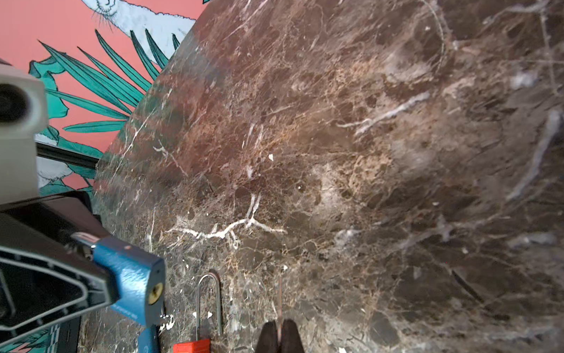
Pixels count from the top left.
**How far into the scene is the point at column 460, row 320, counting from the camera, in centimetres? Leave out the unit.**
11.2

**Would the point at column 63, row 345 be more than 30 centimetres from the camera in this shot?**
yes

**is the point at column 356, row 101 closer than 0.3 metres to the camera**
yes

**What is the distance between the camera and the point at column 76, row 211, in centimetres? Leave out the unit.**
14.7

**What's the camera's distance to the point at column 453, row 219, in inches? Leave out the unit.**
4.9

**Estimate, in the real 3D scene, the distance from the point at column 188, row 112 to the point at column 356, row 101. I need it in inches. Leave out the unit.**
11.2

